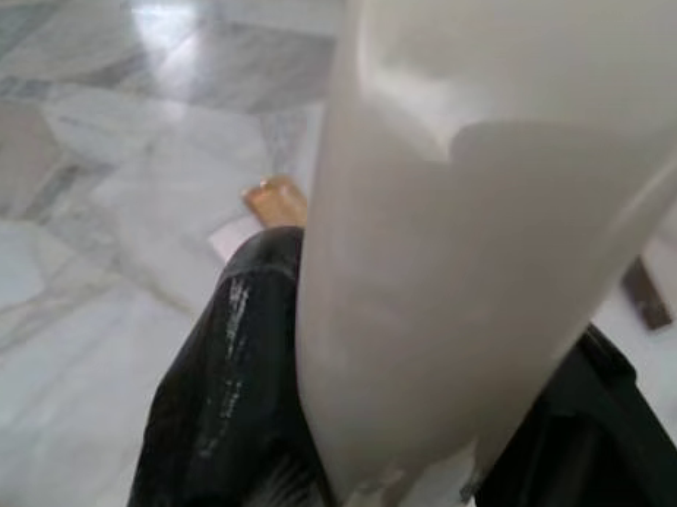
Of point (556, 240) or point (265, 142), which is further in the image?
point (265, 142)

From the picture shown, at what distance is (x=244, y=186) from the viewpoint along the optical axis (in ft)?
3.510

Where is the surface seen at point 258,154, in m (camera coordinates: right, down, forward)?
(-0.152, -0.187, 1.123)

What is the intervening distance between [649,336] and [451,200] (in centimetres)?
90.7

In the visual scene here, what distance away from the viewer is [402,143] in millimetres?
64

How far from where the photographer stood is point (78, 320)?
90.7 cm

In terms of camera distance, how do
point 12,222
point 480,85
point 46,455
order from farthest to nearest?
point 12,222 → point 46,455 → point 480,85

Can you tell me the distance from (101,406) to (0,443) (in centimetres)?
14.8

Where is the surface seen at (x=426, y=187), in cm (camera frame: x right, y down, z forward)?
(0.9, -0.7, 6.5)

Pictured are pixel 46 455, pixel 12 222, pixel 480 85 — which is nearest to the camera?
pixel 480 85

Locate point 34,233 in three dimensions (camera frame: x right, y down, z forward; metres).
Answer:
(-0.539, -0.036, 1.027)

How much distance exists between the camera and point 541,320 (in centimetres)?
7.4

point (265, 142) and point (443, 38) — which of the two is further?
point (265, 142)

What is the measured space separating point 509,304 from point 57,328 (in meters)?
0.955

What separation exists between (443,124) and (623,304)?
92.3 centimetres

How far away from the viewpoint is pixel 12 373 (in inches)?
33.91

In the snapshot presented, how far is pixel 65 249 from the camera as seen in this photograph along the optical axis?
1000mm

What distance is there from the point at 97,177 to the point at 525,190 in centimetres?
116.0

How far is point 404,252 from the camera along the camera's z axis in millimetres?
69

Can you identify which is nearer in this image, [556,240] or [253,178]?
[556,240]

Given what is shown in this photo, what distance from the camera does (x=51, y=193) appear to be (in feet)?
3.577

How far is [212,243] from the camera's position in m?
0.983
